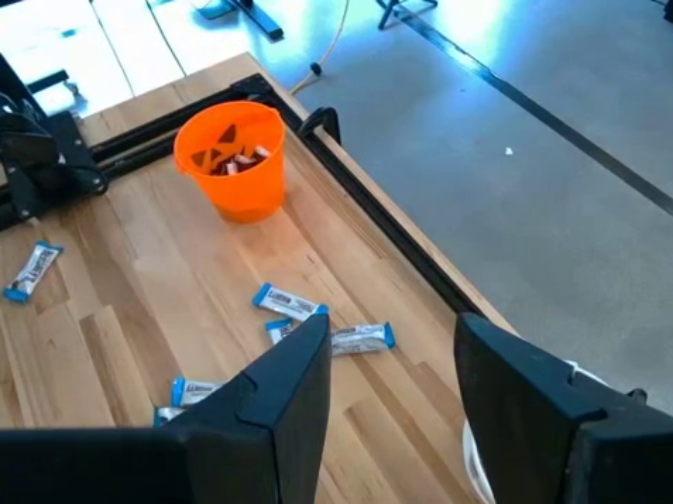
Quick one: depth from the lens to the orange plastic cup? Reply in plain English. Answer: As far as I can tell, the orange plastic cup is 674 millimeters from the camera.
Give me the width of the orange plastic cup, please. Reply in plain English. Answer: The true width of the orange plastic cup is 141 millimeters.
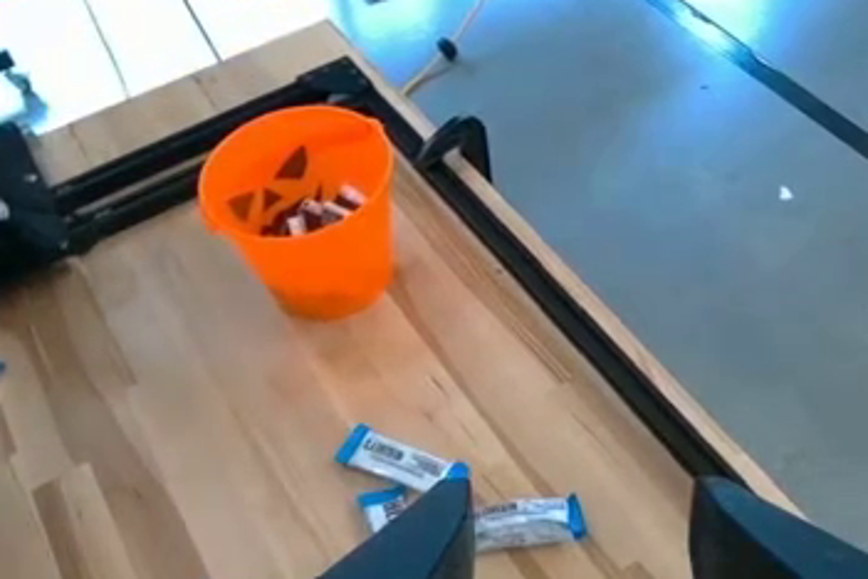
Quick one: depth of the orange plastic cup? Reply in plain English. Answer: As far as I can tell, the orange plastic cup is 674 millimeters from the camera.
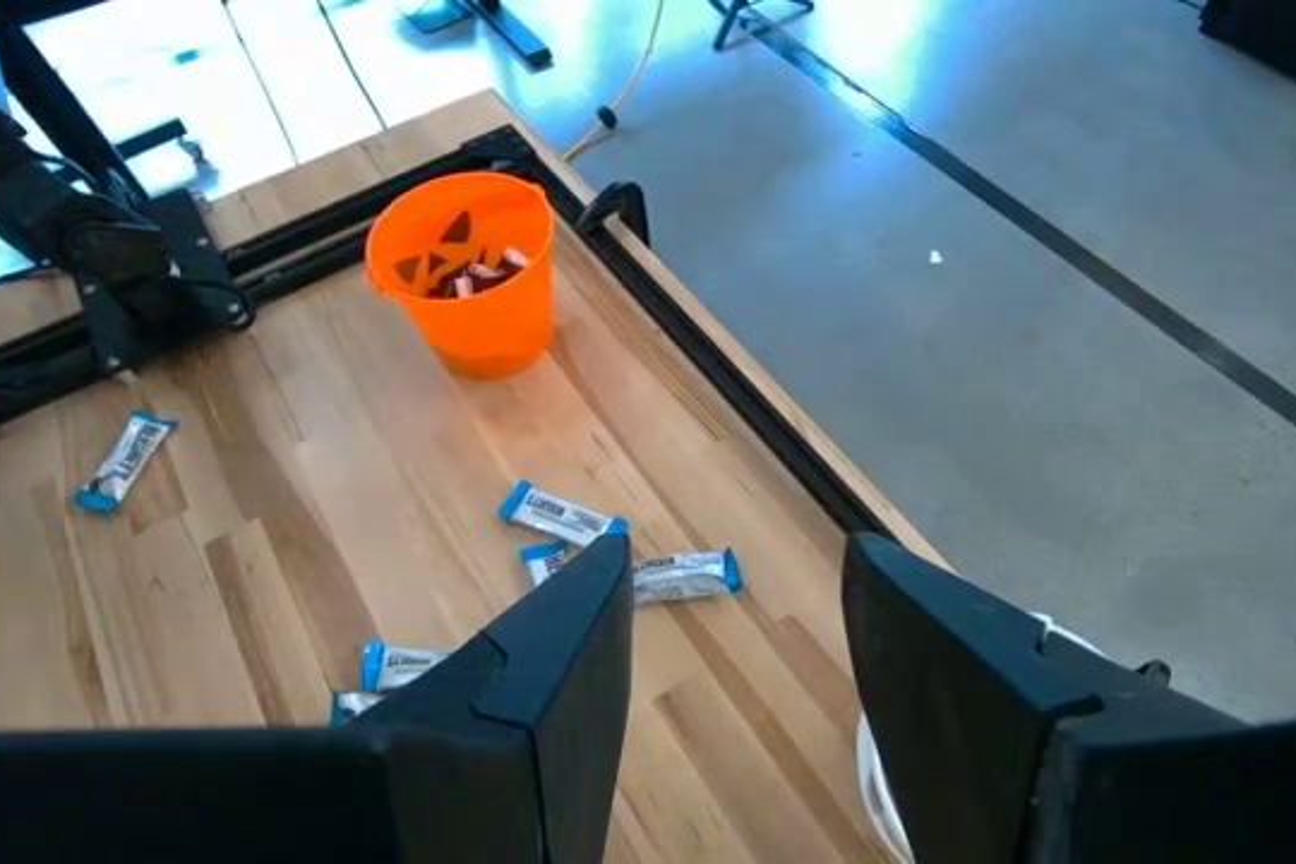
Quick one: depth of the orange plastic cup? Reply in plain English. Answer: As far as I can tell, the orange plastic cup is 674 millimeters from the camera.
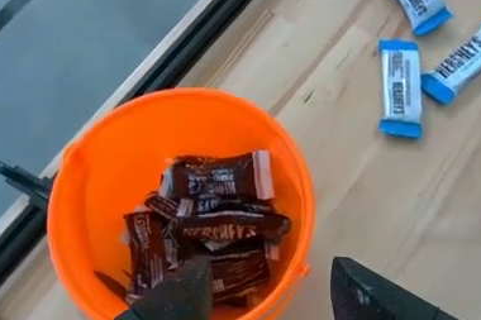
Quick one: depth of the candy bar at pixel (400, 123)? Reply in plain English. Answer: As far as I can tell, the candy bar at pixel (400, 123) is 335 millimeters from the camera.
